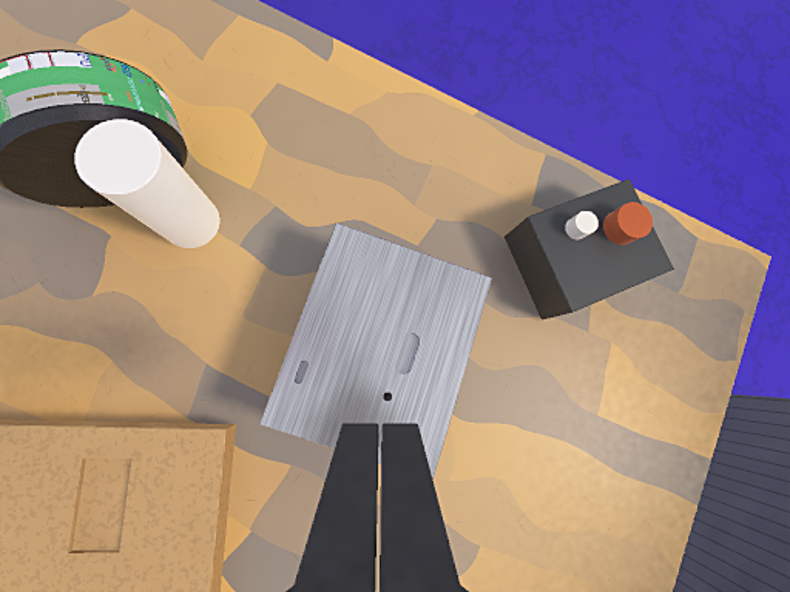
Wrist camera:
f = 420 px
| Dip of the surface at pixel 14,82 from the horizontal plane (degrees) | 4 |
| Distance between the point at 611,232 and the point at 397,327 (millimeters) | 131 |
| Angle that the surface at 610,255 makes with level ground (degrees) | 0 |
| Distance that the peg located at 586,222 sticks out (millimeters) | 11 |
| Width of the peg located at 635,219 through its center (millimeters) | 20 |
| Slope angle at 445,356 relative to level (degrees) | 0 |
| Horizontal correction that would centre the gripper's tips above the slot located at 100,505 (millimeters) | 137 |
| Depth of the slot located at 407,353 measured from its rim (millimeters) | 3 |
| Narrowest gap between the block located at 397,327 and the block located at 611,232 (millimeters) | 36 |
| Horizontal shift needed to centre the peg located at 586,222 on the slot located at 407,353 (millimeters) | 120 |
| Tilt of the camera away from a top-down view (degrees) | 11 |
